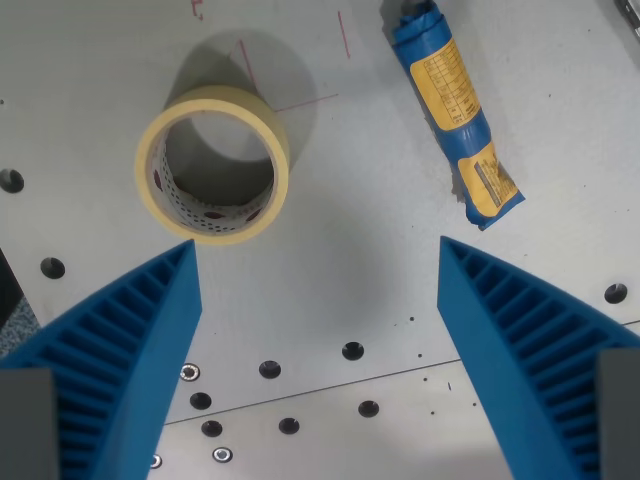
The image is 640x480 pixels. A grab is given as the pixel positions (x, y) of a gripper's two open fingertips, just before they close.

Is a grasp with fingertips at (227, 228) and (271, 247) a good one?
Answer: No

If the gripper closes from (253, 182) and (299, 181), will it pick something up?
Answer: Yes

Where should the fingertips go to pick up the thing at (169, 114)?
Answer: [[252, 180], [296, 202]]

